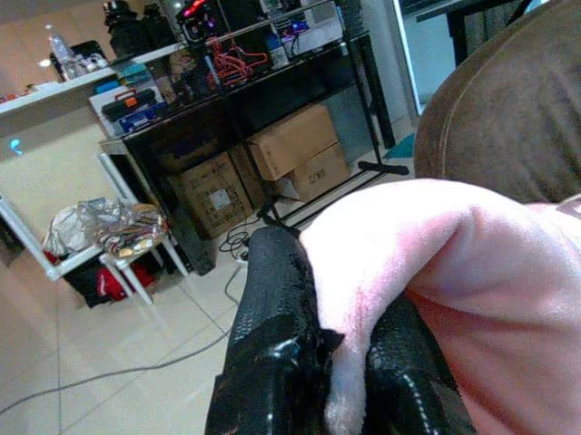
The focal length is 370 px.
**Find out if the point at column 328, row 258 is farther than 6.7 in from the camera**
No.

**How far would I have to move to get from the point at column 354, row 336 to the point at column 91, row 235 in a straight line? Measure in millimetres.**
They're about 1788 mm apart.

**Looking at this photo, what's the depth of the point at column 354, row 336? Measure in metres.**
Maybe 0.060 m.

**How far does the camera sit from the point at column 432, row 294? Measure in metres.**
Looks like 0.086 m.

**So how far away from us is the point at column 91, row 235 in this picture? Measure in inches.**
The point at column 91, row 235 sits about 63.5 in away.

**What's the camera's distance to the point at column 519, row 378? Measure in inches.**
Approximately 3.8 in.

